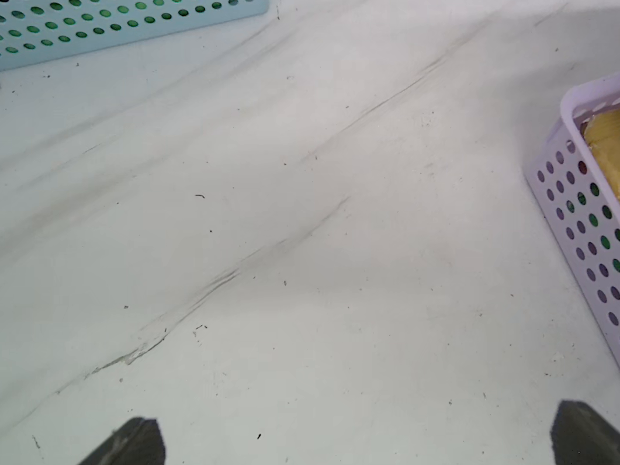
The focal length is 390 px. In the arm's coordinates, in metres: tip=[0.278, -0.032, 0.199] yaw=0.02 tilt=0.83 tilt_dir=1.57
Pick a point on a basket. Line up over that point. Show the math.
Basket: pixel (617, 280)
Where the gripper would land: (324, 387)
Gap right in the image ≈ 0.180 m
Gap up in the image ≈ 0.059 m
Image right, in the arm's axes = (cos(yaw), sin(yaw)) = (cos(0.02), sin(0.02)) = (1.000, 0.020)
Image up, in the arm's axes = (-sin(yaw), cos(yaw)) = (-0.020, 1.000)
Move = gap right · image right + gap up · image up = 0.180 · (1.000, 0.020) + 0.059 · (-0.020, 1.000) = (0.179, 0.063) m
Goal = tip + move = (0.278, -0.032) + (0.179, 0.063) = (0.457, 0.031) m
Length of the move = √(0.179² + 0.063²) = 0.190 m
Lined up to begin with (within 0.02 m)? 0.190 ≥ 0.02, so no
